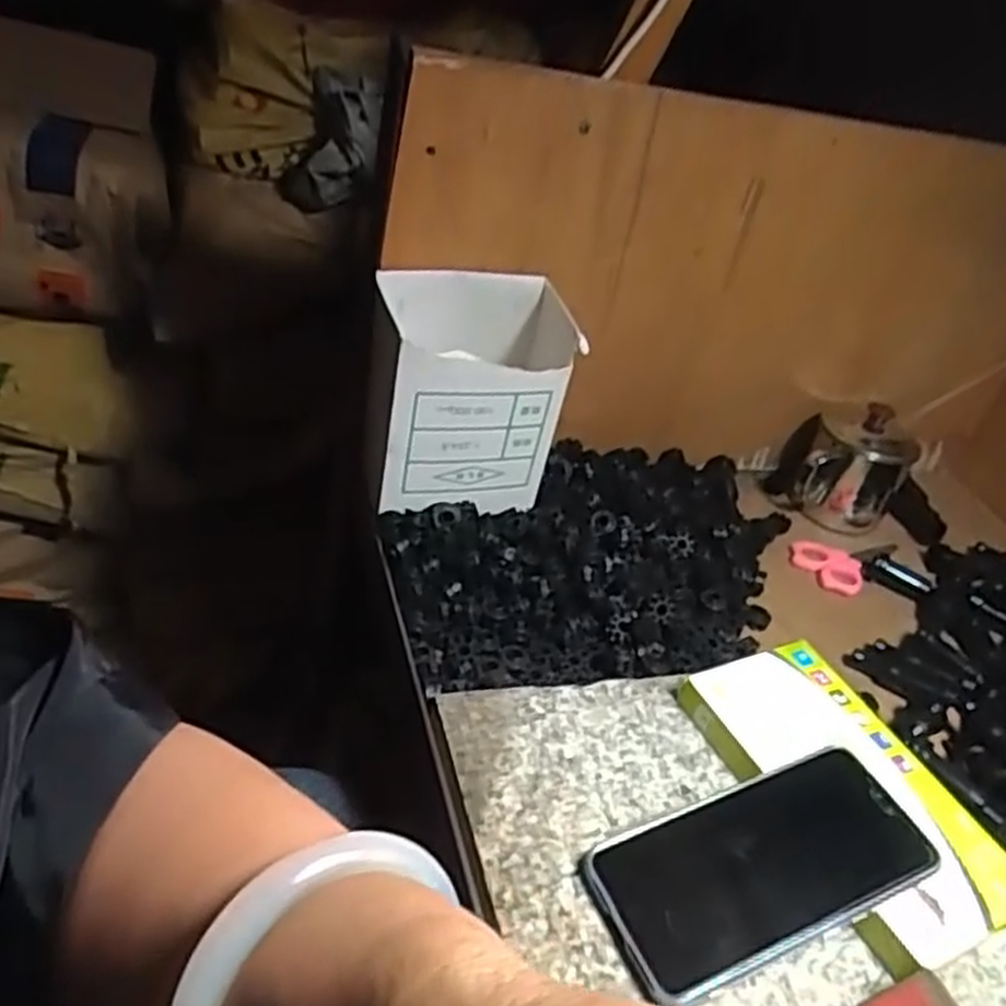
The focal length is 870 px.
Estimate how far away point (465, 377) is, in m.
0.55
